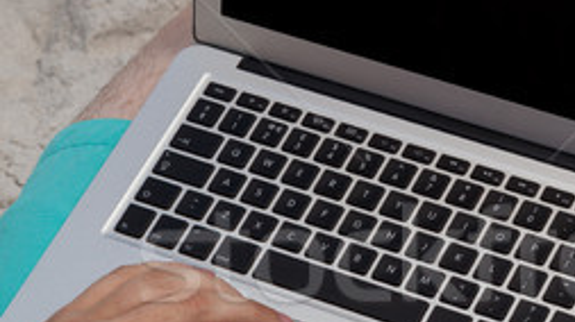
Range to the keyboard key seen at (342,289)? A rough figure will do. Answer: Looks like 116 cm.
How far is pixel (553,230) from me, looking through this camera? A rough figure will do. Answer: It's 118 cm away.
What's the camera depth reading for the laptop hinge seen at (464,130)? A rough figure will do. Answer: The laptop hinge seen at (464,130) sits about 122 cm away.
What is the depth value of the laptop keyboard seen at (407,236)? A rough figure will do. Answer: Approximately 118 cm.
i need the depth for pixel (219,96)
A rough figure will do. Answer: 124 cm from the camera.
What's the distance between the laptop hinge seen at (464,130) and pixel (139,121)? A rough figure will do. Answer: Approximately 18 cm.
